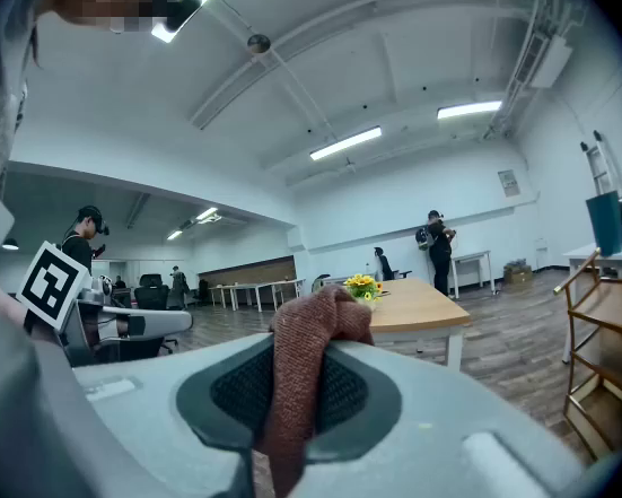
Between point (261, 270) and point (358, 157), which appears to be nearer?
point (358, 157)

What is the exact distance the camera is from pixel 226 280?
5.73 meters

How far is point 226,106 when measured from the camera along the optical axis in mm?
1820

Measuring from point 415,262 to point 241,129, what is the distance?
429.3 cm

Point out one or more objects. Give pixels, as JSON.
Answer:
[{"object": "cloth", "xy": [307, 349]}]

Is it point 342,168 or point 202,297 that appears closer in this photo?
point 342,168

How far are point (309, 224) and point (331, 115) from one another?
2.54m

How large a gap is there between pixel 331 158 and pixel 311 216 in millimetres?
1503

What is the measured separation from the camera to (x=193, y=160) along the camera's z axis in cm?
198.5

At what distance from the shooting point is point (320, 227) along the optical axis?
14.042 feet

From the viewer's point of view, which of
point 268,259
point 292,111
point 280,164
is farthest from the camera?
point 268,259

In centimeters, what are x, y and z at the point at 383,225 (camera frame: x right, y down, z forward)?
(160.9, -52.3, 365.6)

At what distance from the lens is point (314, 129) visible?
2.80 m

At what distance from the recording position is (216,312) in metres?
4.46

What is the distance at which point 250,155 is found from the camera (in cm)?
309.3

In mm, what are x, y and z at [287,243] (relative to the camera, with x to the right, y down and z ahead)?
(-658, -157, 4693)

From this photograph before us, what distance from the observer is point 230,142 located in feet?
8.73

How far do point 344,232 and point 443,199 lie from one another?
7.518ft
